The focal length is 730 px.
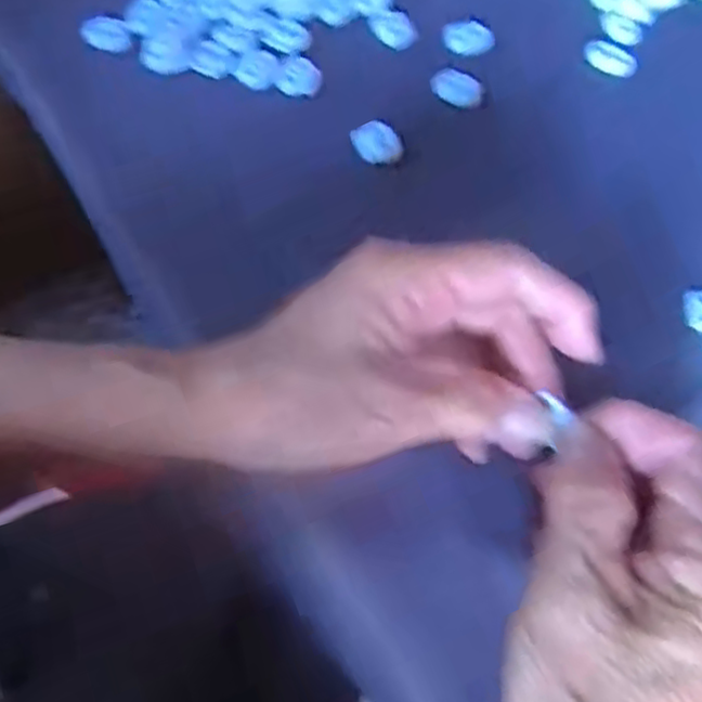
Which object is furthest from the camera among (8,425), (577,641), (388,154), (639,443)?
(388,154)

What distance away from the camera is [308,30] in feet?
1.276

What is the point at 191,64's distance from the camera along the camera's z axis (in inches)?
14.94

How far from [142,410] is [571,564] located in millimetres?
138

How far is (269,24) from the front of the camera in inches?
15.53

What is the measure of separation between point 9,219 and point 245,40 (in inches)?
17.29

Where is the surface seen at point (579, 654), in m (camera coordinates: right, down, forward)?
(0.060, 0.080, 0.193)

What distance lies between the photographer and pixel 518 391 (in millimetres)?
238

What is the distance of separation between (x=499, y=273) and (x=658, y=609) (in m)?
0.105

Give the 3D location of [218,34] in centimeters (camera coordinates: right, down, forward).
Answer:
(-7.0, -16.7, 38.7)

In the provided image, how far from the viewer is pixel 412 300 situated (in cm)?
23.4

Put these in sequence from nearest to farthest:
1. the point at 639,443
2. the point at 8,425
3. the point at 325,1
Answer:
the point at 639,443 < the point at 8,425 < the point at 325,1

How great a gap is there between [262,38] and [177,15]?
0.152 feet

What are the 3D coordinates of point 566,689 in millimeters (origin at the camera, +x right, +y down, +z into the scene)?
(56, 89, 192)

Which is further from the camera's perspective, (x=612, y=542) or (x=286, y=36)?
(x=286, y=36)

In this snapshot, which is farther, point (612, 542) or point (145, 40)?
point (145, 40)

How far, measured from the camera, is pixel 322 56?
37.6 centimetres

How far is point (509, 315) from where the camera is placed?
0.823ft

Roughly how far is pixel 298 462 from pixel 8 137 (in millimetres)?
565

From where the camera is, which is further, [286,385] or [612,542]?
[286,385]

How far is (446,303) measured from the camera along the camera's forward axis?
238 millimetres

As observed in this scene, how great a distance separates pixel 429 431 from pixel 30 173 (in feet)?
1.971

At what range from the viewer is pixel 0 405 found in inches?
9.77
